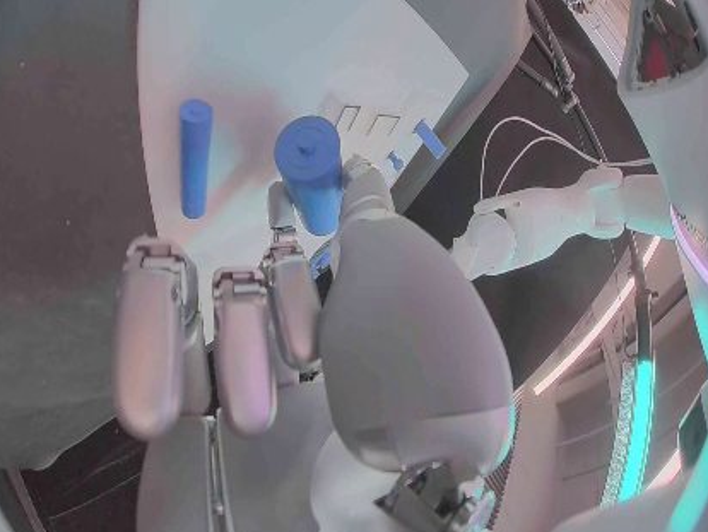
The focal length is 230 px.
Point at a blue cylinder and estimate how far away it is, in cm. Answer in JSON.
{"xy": [197, 115], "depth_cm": 7.8}
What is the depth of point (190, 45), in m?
0.07
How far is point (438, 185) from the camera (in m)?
0.76
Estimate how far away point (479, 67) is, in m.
0.29
